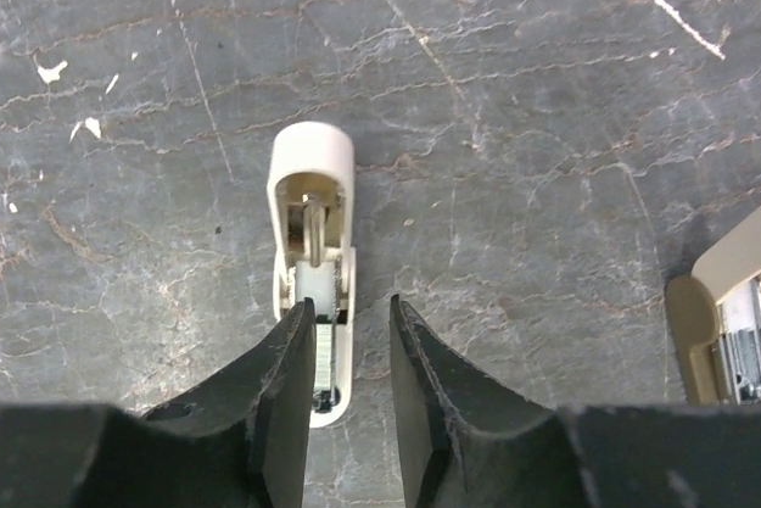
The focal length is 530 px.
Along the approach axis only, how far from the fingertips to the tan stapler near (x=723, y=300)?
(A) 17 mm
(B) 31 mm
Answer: A
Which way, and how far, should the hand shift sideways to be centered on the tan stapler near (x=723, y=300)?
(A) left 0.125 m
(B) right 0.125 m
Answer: B
